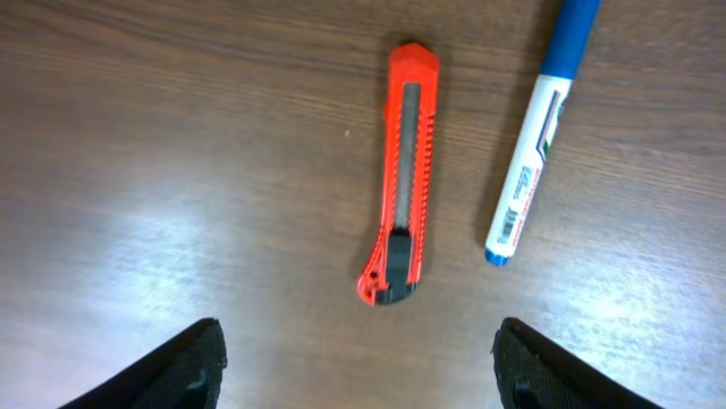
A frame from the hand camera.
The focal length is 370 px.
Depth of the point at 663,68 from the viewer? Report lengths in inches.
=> Approx. 6.8in
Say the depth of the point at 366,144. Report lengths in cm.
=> Approx. 20.1cm
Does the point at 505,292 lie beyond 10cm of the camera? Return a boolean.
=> True
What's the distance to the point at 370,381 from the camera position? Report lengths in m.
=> Approx. 0.262m
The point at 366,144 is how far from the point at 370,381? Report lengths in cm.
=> Approx. 17.0cm
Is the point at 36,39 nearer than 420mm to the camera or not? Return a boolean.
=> True
